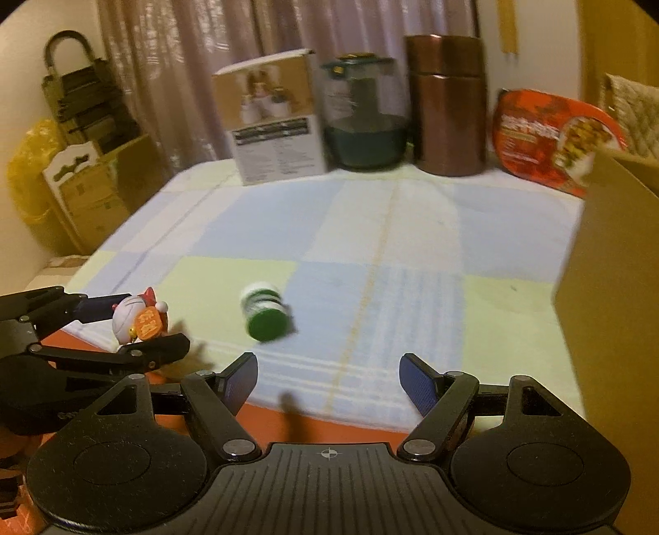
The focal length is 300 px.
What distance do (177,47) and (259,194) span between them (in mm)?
1350

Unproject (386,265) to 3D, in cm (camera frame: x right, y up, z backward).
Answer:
(5.0, 1.7, -26.1)

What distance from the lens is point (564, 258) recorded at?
229 millimetres

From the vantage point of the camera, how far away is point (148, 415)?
6.2 cm

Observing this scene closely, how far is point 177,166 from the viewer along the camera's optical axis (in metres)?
1.516

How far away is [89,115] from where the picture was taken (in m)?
1.104

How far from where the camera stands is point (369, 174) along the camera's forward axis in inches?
15.79

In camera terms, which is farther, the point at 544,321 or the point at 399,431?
the point at 544,321

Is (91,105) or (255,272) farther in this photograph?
(91,105)

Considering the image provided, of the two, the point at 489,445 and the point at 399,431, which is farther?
the point at 399,431

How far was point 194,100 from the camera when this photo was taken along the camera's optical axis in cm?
122.6

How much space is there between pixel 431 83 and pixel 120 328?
16.04 inches

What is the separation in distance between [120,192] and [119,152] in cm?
14.1

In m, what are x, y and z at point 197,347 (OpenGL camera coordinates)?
(-0.103, -0.049, -0.226)

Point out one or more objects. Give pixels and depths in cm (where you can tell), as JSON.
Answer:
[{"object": "green cap", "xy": [266, 311], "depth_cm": 20.6}, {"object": "open cardboard box", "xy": [610, 288]}]

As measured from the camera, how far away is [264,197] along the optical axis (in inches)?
15.69

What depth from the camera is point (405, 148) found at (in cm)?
40.3

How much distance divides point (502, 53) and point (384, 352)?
95.4 centimetres
